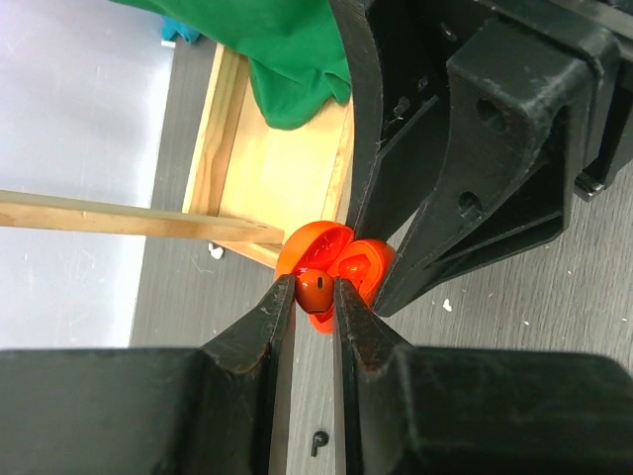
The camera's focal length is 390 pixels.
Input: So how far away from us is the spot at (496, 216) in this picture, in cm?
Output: 13.5 centimetres
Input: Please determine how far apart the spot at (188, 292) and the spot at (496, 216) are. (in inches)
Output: 19.8 inches
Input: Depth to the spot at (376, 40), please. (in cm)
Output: 9.8 centimetres
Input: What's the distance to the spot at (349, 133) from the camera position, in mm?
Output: 348 millimetres
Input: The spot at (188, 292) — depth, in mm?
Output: 564 millimetres
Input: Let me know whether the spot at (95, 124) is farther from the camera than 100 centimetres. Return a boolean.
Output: false
